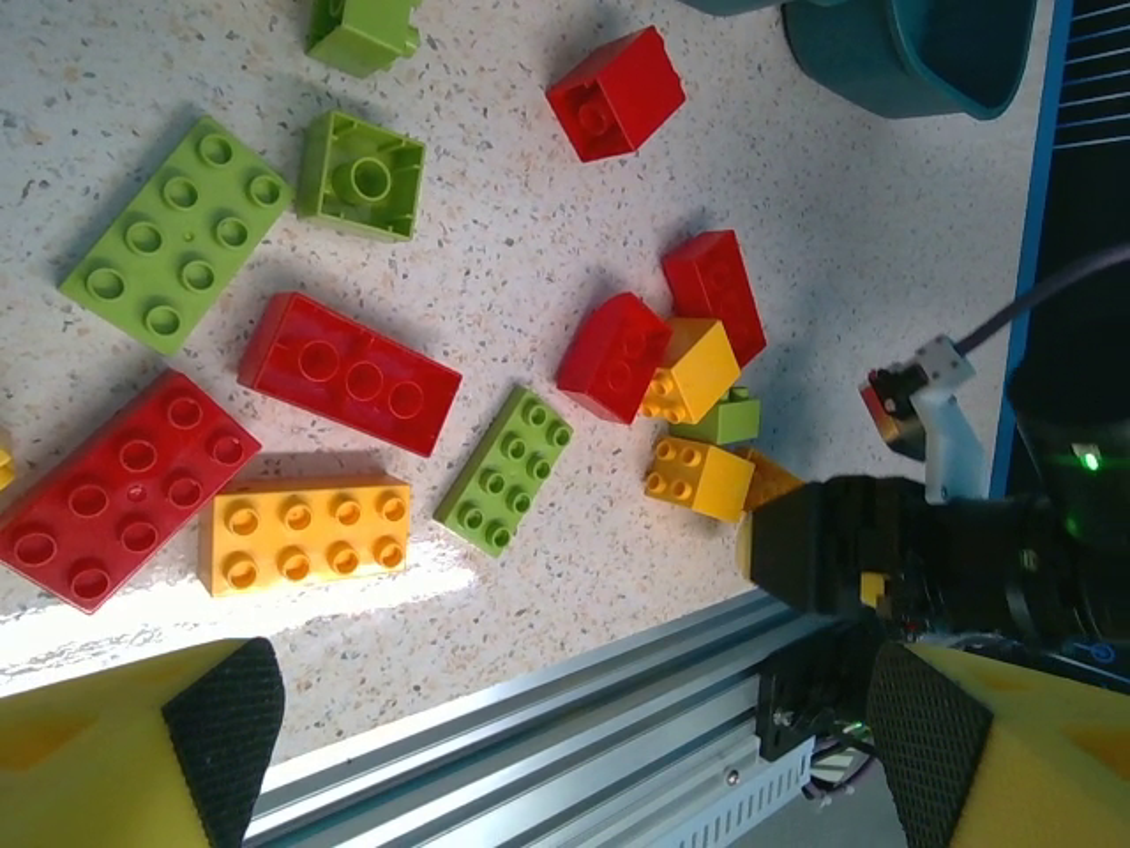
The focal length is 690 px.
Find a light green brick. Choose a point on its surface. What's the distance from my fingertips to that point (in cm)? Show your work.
Where the fingertips would meet: pixel (574, 675), depth ≈ 9.3 cm
Light green brick: pixel (500, 481), depth ≈ 27.1 cm
Ahead = object depth − fingertip depth = 27.1 − 9.3 = 17.8 cm
Right of the fingertips ≈ -2.7 cm
Down from the fingertips ≈ -1.1 cm
Total distance = √(ahead² + right² + down²) = √(17.8² + (-2.7)² + (-1.1)²) = 18.0 cm
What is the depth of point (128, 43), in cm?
18.7
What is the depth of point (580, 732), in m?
0.343
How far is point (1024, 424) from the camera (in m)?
0.225
